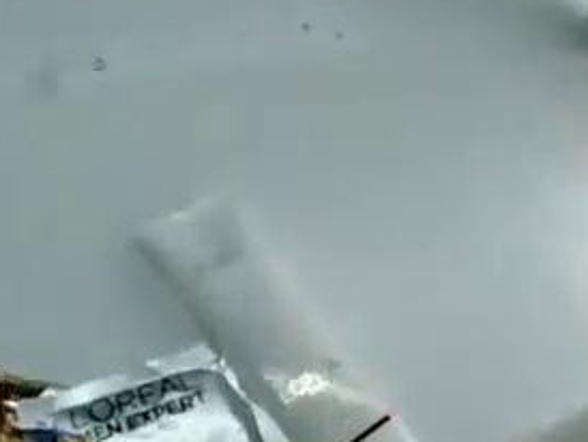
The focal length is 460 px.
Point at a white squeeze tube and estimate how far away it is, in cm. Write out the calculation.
Pixel: (204, 247)
Edges: (248, 390), (318, 336)
Apparent span = √((318 - 248)² + (390 - 336)²) = 88 px
Actual span ≈ 4.4 cm
Distance from the camera = focal length · actual span / apparent span = 460 · 4.4 / 88 = 23.0 cm
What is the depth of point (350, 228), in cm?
27.4
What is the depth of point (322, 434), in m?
0.176
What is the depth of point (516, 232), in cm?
31.0
